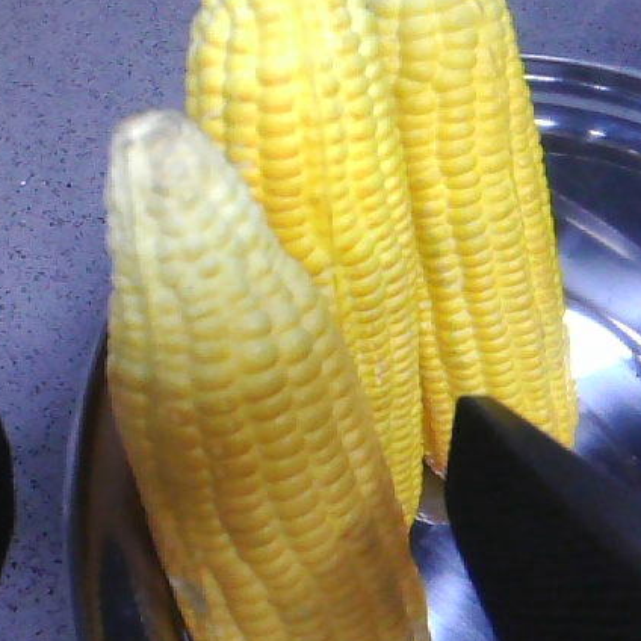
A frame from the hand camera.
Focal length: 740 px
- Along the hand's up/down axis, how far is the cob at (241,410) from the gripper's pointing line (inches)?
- 0.3 in up
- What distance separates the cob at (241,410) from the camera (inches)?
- 4.6 in
